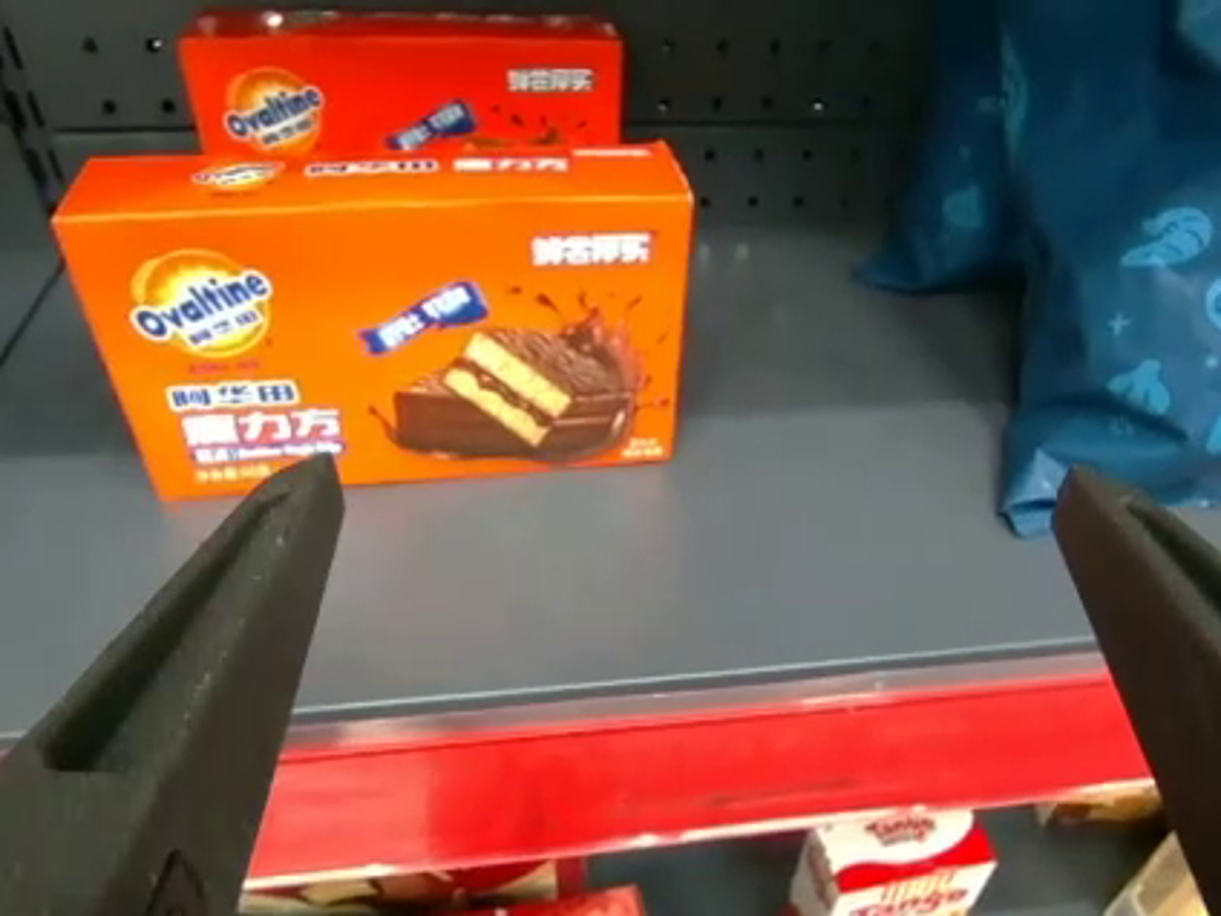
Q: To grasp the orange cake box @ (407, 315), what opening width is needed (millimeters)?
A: That'd be about 109 millimeters.
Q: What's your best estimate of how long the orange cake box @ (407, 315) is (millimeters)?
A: 179 millimeters end to end.
